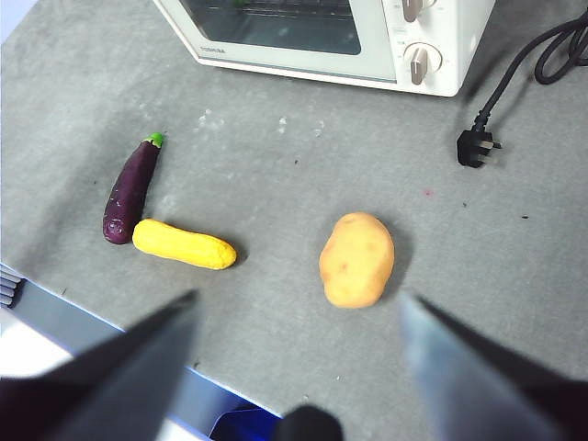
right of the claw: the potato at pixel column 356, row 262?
yes
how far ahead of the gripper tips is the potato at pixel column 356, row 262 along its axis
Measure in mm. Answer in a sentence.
Measured along the approach axis, the fingertips are short of the potato at pixel column 356, row 262 by 206 mm.
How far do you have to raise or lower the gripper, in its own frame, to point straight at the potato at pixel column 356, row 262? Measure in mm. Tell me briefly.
Shift 93 mm down.
